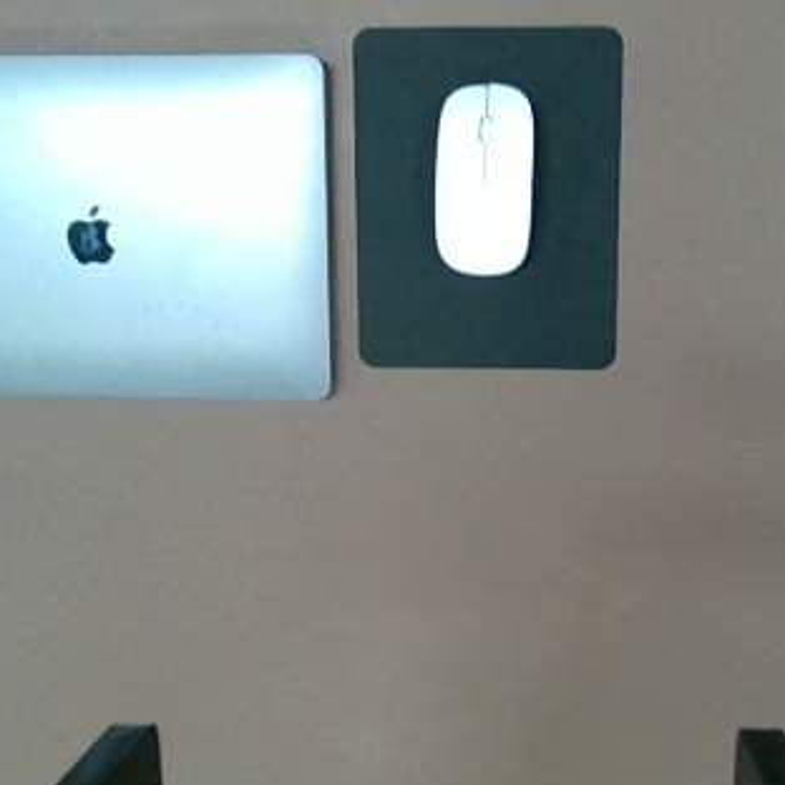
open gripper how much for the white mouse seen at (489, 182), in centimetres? roughly 5.8 centimetres
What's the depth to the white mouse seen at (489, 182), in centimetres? roughly 58.9 centimetres
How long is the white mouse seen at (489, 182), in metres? roughly 0.114 metres
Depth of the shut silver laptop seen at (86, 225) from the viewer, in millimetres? roughly 611 millimetres
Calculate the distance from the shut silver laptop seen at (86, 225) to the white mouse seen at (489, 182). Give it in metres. roughly 0.255 metres
